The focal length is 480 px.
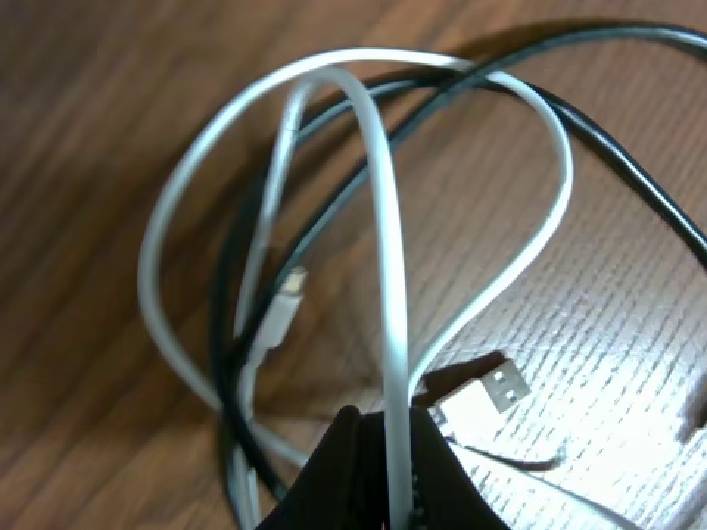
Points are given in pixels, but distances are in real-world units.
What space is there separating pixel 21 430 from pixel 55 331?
29 mm

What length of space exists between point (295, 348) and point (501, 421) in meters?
0.064

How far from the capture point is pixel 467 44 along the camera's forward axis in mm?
132

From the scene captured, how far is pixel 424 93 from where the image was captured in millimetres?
133

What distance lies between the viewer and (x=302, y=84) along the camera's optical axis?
5.16 inches

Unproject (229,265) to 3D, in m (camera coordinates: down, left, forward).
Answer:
(0.000, 0.033, 0.132)

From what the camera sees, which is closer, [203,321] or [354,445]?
[354,445]

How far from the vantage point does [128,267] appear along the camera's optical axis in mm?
134

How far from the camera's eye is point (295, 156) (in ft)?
0.437

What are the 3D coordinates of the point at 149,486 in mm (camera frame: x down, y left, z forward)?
(62, 57, 137)

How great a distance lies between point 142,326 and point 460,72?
11.2 cm

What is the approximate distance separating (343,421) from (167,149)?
9.0 cm

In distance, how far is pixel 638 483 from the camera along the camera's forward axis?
14.0 centimetres

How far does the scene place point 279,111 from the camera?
0.132 meters

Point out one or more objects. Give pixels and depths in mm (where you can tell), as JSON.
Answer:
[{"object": "white cable", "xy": [388, 221]}, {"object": "silver USB plug", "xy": [489, 390], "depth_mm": 134}]

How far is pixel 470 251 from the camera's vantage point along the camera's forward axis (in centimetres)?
13.5
